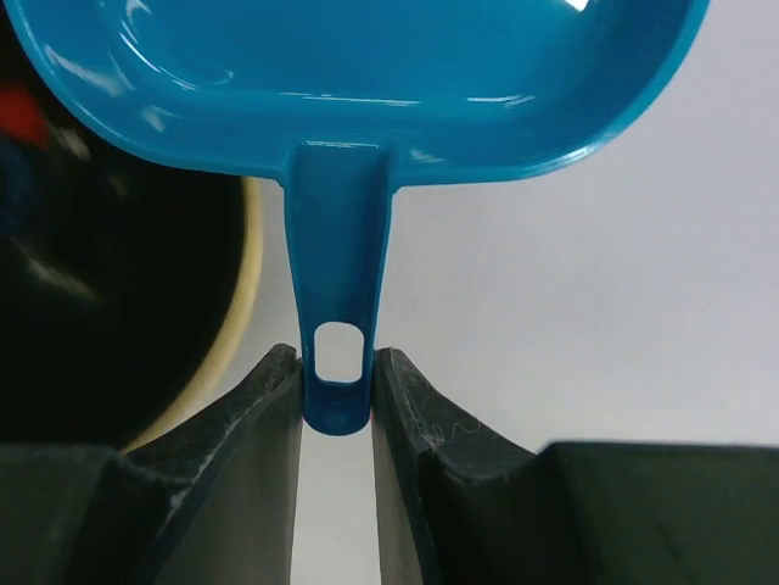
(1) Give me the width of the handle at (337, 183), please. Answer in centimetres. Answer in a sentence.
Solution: Side to side, the width of the handle at (337, 183) is about 1.9cm.
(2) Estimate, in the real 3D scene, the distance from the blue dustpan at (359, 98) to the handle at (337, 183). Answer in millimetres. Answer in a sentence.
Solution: Taking depth into account, the blue dustpan at (359, 98) and the handle at (337, 183) are 21mm apart.
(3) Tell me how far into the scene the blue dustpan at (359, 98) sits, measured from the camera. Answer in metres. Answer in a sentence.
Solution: Along the camera's viewing axis, the blue dustpan at (359, 98) is 0.111m out.
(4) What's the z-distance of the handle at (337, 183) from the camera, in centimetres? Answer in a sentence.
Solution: In camera coordinates, the handle at (337, 183) has a depth of 10.4cm.
